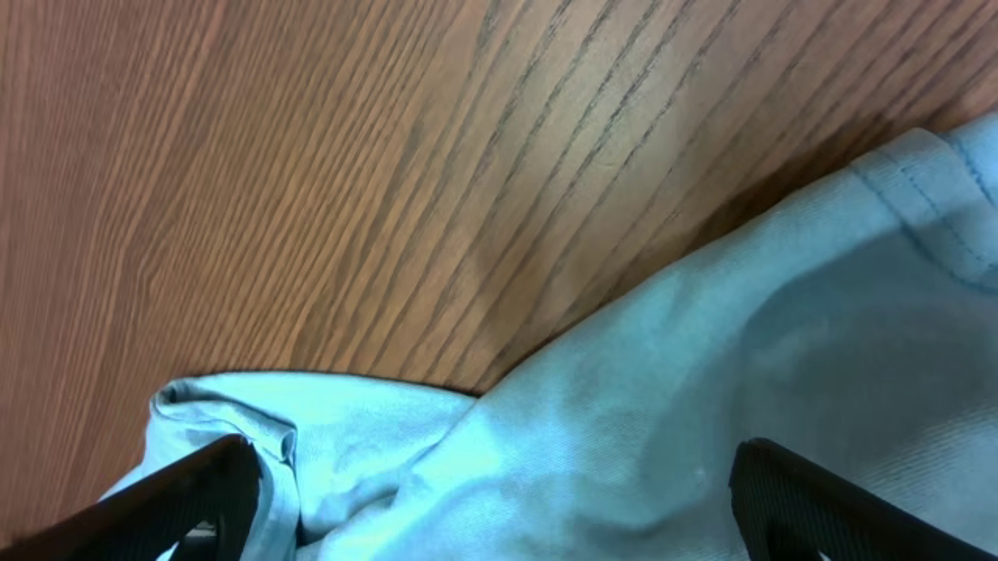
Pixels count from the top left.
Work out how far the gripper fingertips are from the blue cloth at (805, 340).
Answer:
104 mm from the fingertips.
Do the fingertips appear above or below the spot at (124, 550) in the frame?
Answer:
The fingertips appear above the spot at (124, 550) in the frame.
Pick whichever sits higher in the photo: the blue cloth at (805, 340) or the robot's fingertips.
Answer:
The blue cloth at (805, 340) is higher in the photo.
